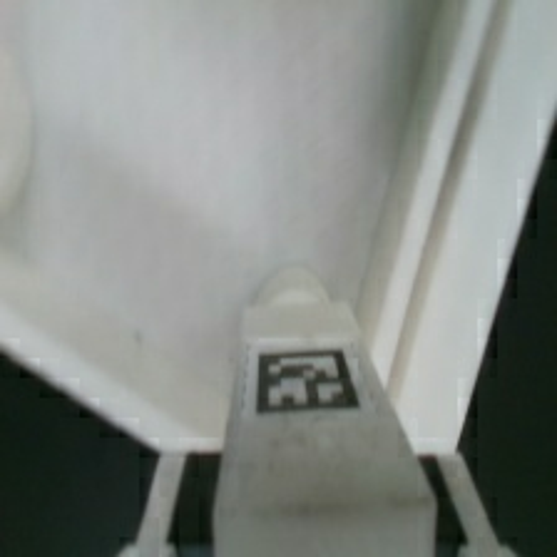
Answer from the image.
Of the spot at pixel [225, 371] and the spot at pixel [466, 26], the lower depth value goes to the spot at pixel [466, 26].
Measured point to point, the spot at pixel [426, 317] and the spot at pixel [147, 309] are 9.8 centimeters apart.
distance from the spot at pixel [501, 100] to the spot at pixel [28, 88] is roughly 15.5 centimeters
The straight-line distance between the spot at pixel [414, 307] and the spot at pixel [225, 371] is 7.0 centimeters.
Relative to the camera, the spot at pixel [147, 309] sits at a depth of 14.7 centimeters.
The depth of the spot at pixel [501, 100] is 11.5 centimeters.
